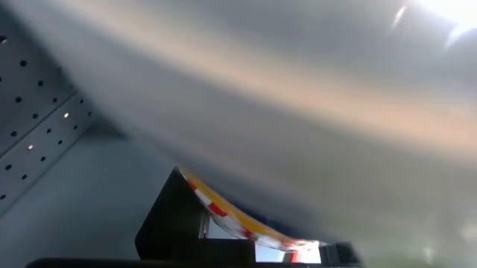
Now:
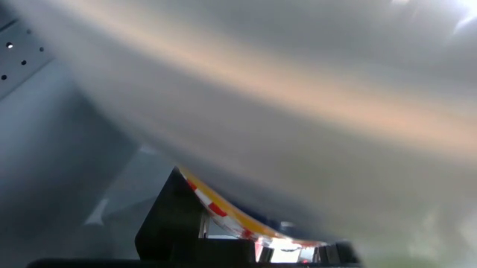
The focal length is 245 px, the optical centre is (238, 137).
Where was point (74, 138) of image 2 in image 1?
[119, 195]
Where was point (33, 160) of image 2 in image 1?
[85, 218]
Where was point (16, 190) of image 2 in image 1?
[73, 248]
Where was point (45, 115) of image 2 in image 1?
[94, 174]
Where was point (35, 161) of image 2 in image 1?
[87, 219]
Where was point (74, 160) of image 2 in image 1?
[120, 217]
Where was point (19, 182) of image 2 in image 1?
[74, 241]
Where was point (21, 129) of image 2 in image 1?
[75, 189]
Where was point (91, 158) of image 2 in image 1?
[134, 214]
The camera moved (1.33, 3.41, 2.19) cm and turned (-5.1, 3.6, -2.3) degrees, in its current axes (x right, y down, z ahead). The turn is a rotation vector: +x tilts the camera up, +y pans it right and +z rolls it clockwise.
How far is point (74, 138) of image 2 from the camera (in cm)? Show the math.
Match in image 1: (119, 195)
Lens distortion: small
With the camera's turn undone = (119, 195) rotated by (5.1, -3.6, 2.3) degrees = (100, 169)
Disparity in y = 169 − 138 = 31 px
Pixels from centre = 169 − 137 = 32 px
Depth = (focal length × move down − pixels from centre × move ahead) ÷ disparity = (245 × 3.41 − 32 × 2.19) ÷ 31 = (835.45 − 70.08) ÷ 31 = 765.37 ÷ 31 = 24.7 cm
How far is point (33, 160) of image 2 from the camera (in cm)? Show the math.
Match in image 1: (85, 218)
Lens distortion: small
With the camera's turn undone = (85, 218) rotated by (5.1, -3.6, 2.3) degrees = (64, 191)
Disparity in x = 64 − 33 = 31 px
Pixels from centre = 64 − 238 = -174 px
Depth = (focal length × move right − pixels from centre × move ahead) ÷ disparity = (245 × 1.33 − (-174) × 2.19) ÷ 31 = (325.85 − (-381.06)) ÷ 31 = 706.91 ÷ 31 = 22.8 cm
